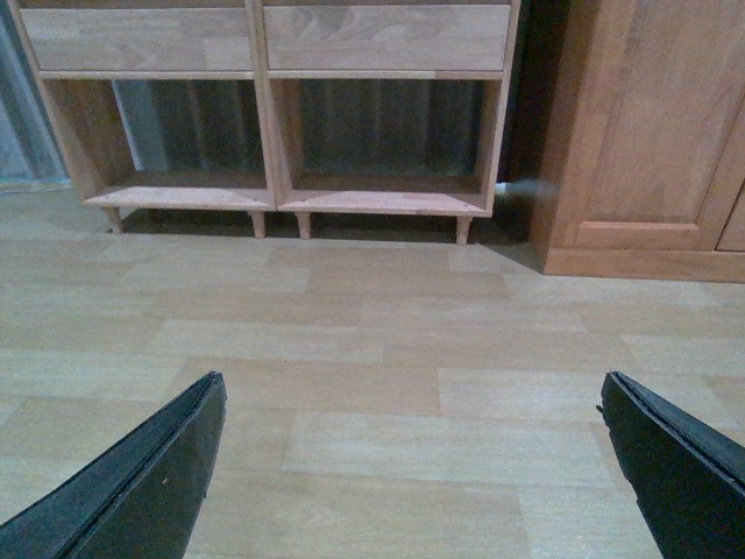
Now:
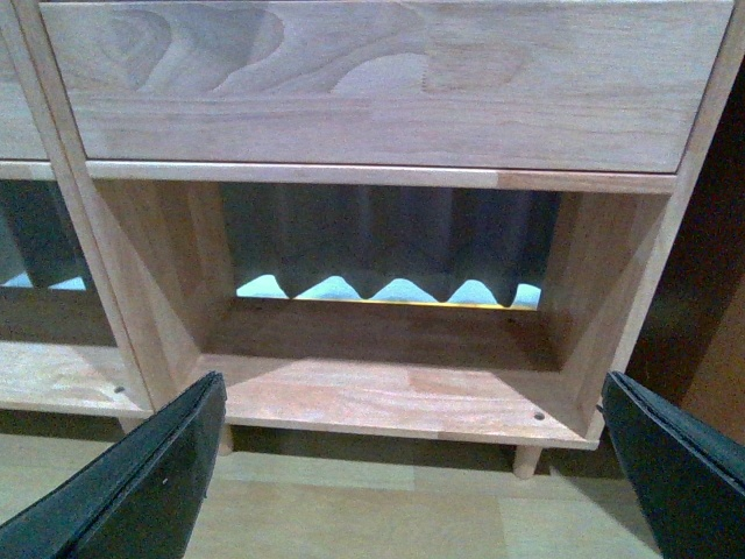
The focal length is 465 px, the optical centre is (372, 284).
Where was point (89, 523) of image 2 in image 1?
on the gripper
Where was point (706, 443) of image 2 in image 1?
on the gripper
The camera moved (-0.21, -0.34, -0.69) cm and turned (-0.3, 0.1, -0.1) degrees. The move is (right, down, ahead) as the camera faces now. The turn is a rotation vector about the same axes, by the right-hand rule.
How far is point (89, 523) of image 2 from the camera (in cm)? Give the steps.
Same point in image 1: it moves with the camera, so can't triangulate
Depth by eye ≈ 6.1 cm
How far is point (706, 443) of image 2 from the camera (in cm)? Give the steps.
Same point in image 1: it moves with the camera, so can't triangulate
Depth by eye ≈ 7.6 cm
